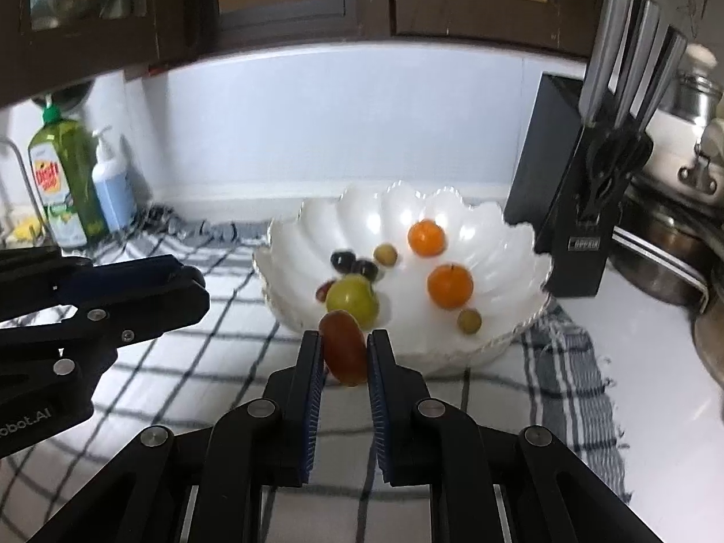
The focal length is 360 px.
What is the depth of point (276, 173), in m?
0.513
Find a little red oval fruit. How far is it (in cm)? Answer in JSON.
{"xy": [342, 346], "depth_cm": 12.1}
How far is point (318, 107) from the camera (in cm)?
45.4
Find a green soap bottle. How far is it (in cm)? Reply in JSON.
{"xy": [61, 185], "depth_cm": 42.0}
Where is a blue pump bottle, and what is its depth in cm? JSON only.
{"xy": [111, 193], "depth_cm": 46.9}
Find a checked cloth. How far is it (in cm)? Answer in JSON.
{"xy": [178, 366], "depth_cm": 29.3}
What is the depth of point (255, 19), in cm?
51.8
